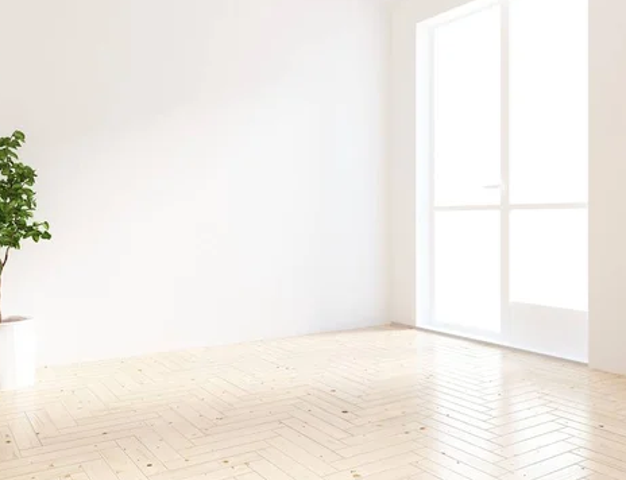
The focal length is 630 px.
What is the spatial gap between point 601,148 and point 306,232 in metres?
2.28

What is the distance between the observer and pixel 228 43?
4725 mm

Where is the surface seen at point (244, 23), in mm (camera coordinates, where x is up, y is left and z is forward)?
(1652, 519, 4789)

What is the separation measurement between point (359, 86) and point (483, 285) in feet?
6.52

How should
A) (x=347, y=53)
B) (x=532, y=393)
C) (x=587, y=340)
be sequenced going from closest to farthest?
(x=532, y=393), (x=587, y=340), (x=347, y=53)

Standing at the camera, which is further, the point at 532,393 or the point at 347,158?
the point at 347,158

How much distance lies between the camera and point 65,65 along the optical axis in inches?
161

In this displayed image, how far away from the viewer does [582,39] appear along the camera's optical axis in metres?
4.19

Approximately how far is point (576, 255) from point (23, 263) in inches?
142

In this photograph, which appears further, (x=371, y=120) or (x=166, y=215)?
(x=371, y=120)

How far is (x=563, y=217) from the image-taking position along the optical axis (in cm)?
435

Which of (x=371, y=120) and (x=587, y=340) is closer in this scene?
(x=587, y=340)

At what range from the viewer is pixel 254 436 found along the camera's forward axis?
2797mm

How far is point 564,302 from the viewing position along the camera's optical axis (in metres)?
4.34

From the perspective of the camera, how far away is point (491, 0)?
15.6 ft

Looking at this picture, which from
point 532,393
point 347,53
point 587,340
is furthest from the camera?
point 347,53

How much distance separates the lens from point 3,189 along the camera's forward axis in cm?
354

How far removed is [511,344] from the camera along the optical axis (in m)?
4.66

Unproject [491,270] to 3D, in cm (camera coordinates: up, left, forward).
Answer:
(-23, -137, 485)

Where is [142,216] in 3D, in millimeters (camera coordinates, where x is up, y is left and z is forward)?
(165, 1184, 4408)

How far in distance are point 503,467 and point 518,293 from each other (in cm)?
240

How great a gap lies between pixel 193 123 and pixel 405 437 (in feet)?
9.17

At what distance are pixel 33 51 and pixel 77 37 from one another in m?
0.30
